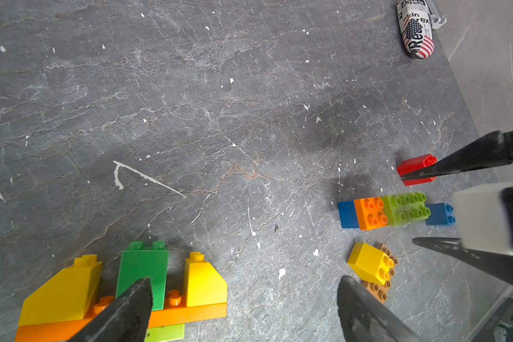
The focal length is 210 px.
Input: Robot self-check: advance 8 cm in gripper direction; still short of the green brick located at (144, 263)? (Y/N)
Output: N.
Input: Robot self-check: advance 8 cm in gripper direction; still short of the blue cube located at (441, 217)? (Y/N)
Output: Y.
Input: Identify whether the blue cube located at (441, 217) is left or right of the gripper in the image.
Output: Right for the blue cube located at (441, 217).
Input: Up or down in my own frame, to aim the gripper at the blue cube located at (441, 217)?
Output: In the gripper frame, the vertical direction toward the blue cube located at (441, 217) is down.
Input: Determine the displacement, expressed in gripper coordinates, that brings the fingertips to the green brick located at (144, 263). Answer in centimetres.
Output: The gripper should go 7.1 cm left, 3.0 cm down and 4.2 cm forward.
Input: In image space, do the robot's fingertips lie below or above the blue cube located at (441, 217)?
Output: In the shot, the robot's fingertips are below the blue cube located at (441, 217).
